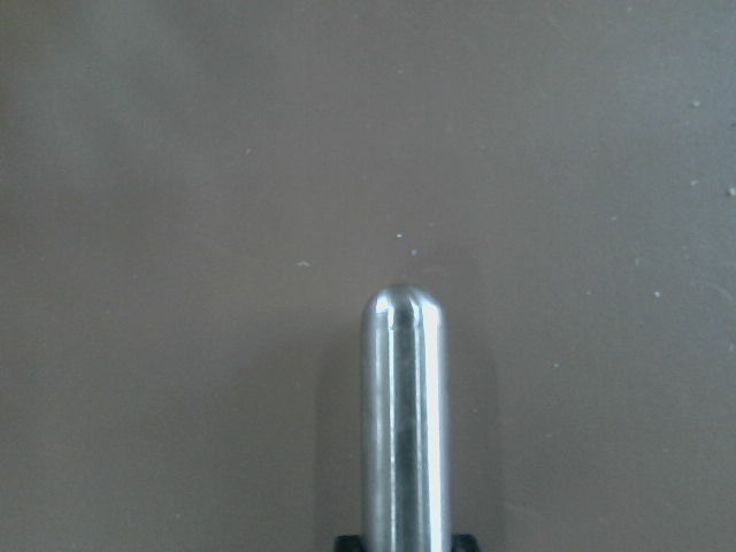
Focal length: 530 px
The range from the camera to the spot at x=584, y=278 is 16.8 centimeters.
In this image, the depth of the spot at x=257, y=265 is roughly 17.1 centimeters.
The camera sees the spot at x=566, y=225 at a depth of 17.1 centimeters.
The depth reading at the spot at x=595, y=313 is 16.7 centimeters.
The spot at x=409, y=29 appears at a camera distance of 17.9 centimeters.
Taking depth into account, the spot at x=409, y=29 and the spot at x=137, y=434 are 15.8 centimeters apart.
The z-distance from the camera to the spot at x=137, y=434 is 16.6 centimeters.
